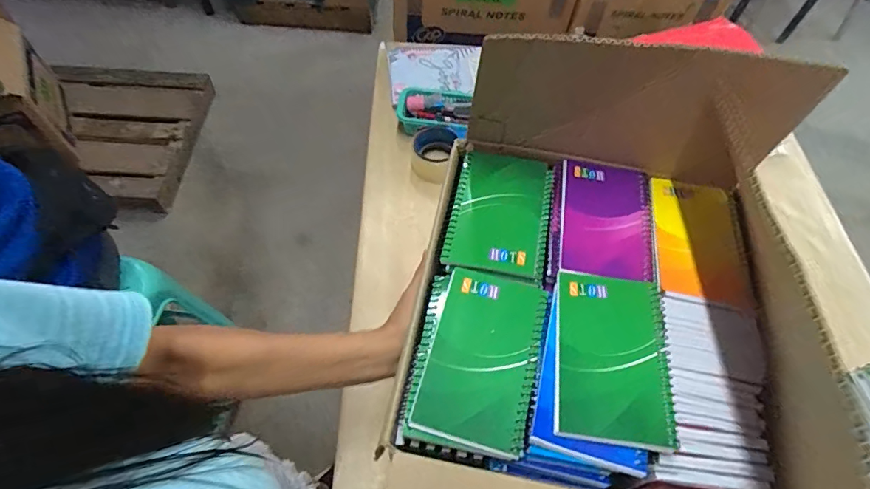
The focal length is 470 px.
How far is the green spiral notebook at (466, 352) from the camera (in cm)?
35.9
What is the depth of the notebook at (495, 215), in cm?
42.2
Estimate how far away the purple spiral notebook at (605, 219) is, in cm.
43.3
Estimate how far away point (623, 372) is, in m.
0.350
